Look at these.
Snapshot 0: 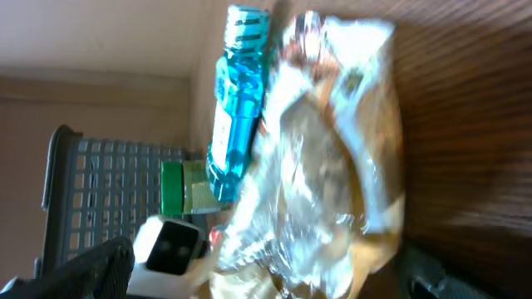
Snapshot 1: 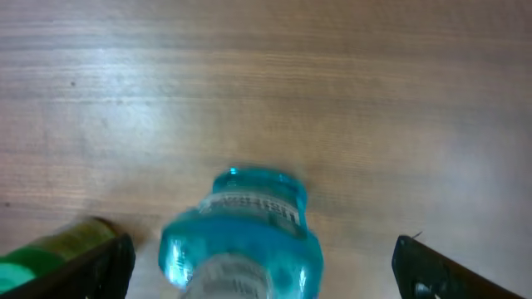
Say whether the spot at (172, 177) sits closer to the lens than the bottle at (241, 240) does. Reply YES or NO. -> NO
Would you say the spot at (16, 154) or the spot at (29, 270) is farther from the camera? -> the spot at (16, 154)
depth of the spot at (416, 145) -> 23.0 cm
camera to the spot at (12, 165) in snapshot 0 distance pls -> 74.3 cm
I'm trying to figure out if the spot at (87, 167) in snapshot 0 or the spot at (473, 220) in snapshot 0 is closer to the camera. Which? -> the spot at (473, 220) in snapshot 0
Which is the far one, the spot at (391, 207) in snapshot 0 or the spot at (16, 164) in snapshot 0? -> the spot at (16, 164) in snapshot 0
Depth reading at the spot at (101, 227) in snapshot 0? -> 48.9 cm
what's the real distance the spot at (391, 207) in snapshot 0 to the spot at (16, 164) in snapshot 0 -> 98.5 cm
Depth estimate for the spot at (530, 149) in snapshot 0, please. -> 6.3 cm
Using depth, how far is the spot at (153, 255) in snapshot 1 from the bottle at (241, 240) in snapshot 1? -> 19.1 cm
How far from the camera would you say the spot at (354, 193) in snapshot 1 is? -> 24.0 cm
